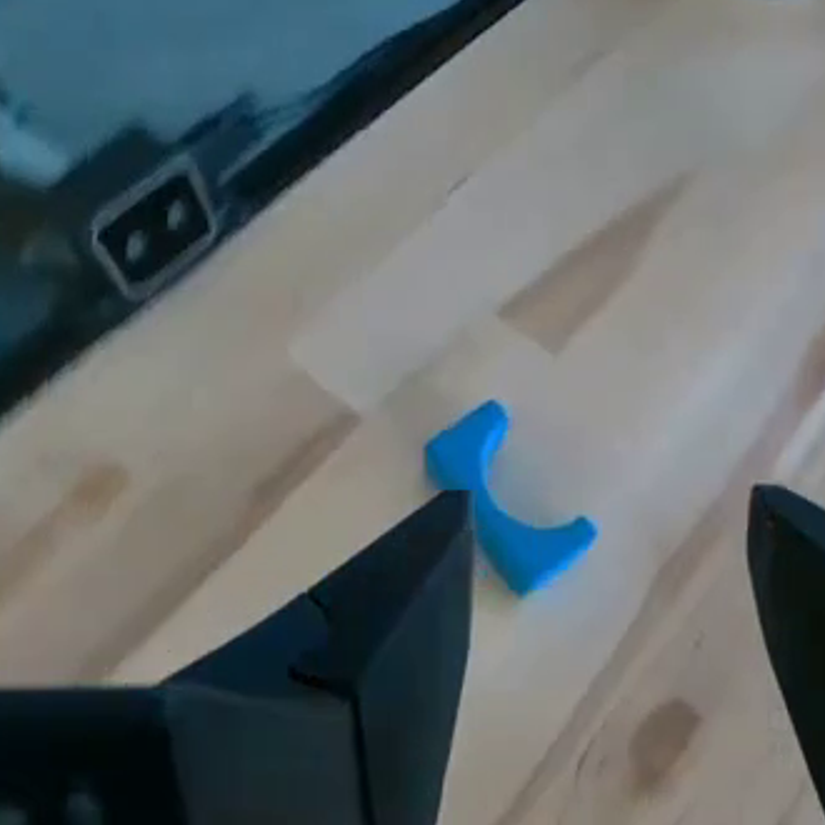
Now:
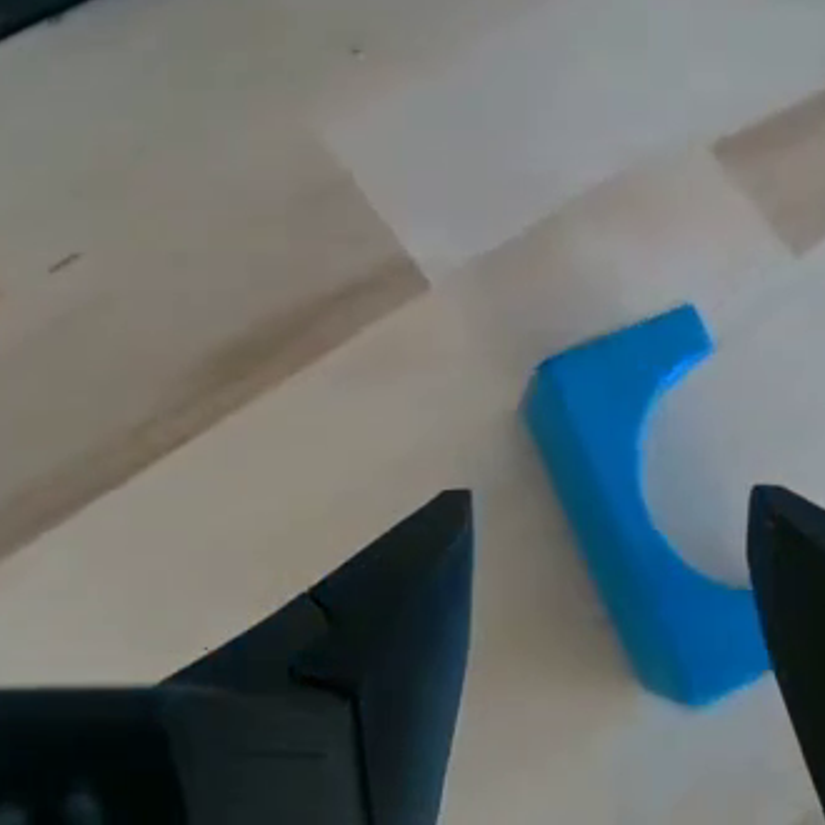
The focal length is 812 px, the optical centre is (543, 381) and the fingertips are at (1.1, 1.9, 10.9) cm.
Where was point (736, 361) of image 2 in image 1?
[532, 421]
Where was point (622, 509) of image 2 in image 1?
[484, 508]
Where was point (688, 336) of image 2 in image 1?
[496, 415]
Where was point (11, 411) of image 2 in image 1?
[151, 543]
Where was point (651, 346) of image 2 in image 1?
[479, 424]
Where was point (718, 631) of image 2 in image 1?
[538, 549]
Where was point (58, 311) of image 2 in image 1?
[163, 483]
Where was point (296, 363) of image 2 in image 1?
[299, 479]
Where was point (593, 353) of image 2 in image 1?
[450, 434]
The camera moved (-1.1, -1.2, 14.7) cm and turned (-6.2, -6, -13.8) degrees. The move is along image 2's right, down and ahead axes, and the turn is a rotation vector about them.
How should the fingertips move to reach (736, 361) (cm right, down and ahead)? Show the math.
Same point in image 1: (532, 421)
Lens distortion: small
With the camera's turn undone = (532, 421) rotated by (6.2, 6, 13.8) degrees = (618, 340)
Disparity in x = 618 − 736 = -118 px
Pixels from centre = 618 − 543 = 75 px
Depth = (focal length × move right − pixels from centre × move ahead) / disparity = (812 × (-1.1) − 75 × 14.7) / (-118) = (-893.2 − 1102.5) / (-118) = -1995.7 / (-118) = 16.9 cm
Right of the camera = (x − centre x) × depth / focal length = (736 − 543) × 16.9 / 812 = 4.0 cm
Down from the camera = (y − centre y) × depth / focal length = (361 − 381) × 16.9 / 812 = -0.4 cm
Offset = (right, down, depth) − fingertips = (4.0, -0.4, 16.9) − (1.1, 1.9, 10.9) = (2.9, -2.3, 6.0) cm
Between the fingers? no
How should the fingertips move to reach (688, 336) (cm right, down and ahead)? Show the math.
Same point in image 1: (496, 415)
Lens distortion: small
With the camera's turn undone = (496, 415) rotated by (6.2, 6, 13.8) degrees = (584, 326)
Disparity in x = 584 − 688 = -104 px
Pixels from centre = 584 − 543 = 41 px
Depth = (focal length × move right − pixels from centre × move ahead) / disparity = (812 × (-1.1) − 41 × 14.7) / (-104) = (-893.2 − 602.7) / (-104) = -1495.9 / (-104) = 14.4 cm
Right of the camera = (x − centre x) × depth / focal length = (688 − 543) × 14.4 / 812 = 2.6 cm
Down from the camera = (y − centre y) × depth / focal length = (336 − 381) × 14.4 / 812 = -0.8 cm
Offset = (right, down, depth) − fingertips = (2.6, -0.8, 14.4) − (1.1, 1.9, 10.9) = (1.5, -2.7, 3.5) cm
Between the fingers? no
